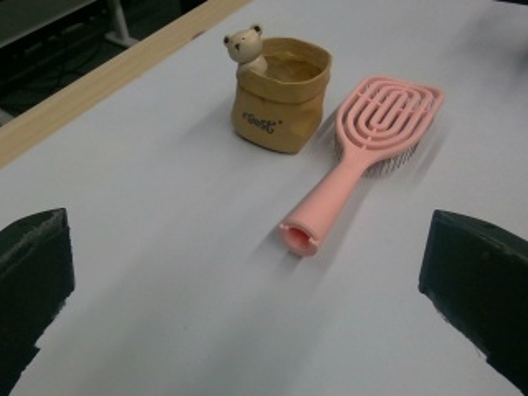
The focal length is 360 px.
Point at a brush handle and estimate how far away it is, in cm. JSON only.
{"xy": [307, 223], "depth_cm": 23.9}
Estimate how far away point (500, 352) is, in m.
0.07
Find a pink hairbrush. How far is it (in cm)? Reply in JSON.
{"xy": [390, 106], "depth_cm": 32.1}
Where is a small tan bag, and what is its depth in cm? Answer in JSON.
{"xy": [279, 103], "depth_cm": 29.0}
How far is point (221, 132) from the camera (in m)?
0.36
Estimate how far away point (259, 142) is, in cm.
33.4
